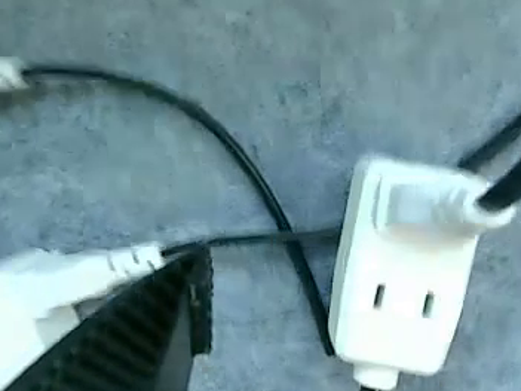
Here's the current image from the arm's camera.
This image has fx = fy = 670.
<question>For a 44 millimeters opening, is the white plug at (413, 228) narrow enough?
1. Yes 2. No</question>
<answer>1</answer>
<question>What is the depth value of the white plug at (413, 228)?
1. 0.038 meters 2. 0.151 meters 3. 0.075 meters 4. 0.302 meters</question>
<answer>2</answer>
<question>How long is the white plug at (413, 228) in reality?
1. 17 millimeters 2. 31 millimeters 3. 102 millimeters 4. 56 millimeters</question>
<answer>4</answer>
